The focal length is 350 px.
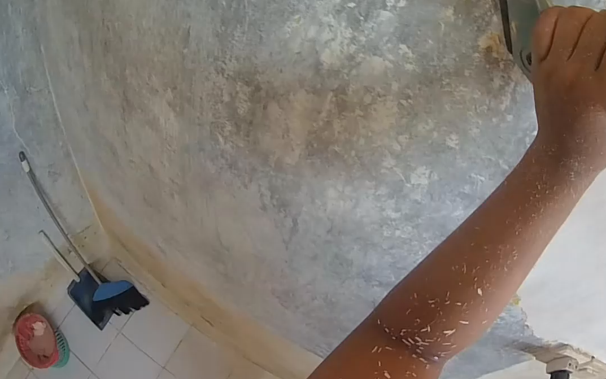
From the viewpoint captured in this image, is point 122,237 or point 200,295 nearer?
point 200,295

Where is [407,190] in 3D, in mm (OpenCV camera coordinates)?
(116, 2, 378)

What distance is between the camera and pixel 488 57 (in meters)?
0.235

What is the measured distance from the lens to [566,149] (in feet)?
0.563

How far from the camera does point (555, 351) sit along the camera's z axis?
1.432 feet

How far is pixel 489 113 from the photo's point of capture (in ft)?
0.875

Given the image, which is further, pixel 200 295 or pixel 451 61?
pixel 200 295

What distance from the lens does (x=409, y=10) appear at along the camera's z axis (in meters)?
0.246

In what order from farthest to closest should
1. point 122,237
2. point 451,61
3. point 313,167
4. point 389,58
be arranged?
point 122,237, point 313,167, point 389,58, point 451,61

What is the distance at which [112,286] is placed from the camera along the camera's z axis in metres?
1.682

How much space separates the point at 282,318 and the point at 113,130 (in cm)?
64.6

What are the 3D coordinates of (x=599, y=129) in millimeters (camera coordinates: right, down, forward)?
(164, -32, 140)

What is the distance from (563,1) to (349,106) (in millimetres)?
227

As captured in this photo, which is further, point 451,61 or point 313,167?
point 313,167

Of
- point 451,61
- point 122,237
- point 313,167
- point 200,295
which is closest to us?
point 451,61

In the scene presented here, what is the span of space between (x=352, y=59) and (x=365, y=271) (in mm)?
342

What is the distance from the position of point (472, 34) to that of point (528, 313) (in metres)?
0.413

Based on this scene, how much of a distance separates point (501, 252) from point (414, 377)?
0.121m

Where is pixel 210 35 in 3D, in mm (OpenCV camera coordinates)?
(-120, -179, 383)

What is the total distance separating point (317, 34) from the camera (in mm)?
307

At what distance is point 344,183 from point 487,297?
9.21 inches

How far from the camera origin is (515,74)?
0.756 ft

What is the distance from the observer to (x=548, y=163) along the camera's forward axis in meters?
0.190
